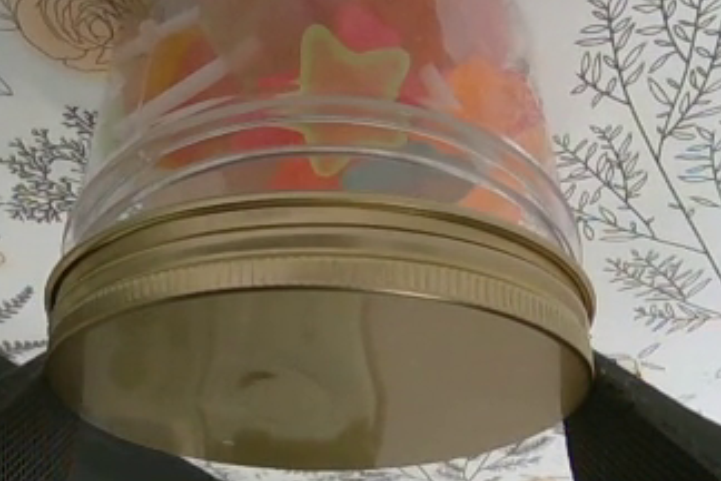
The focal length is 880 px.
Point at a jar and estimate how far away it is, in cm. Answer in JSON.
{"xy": [321, 248], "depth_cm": 10.1}
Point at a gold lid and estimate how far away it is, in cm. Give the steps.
Pixel: (263, 330)
Opposite edges: (50, 331), (588, 331)
Size in pixels = 588 - 50 = 538 px
Physical size ~ 7.2 cm
Depth = focal length * physical size / size in pixels = 880 * 7.2 / 538 = 11.8 cm
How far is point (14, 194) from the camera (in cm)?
20.8
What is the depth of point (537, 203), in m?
0.119
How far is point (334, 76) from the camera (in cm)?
11.7
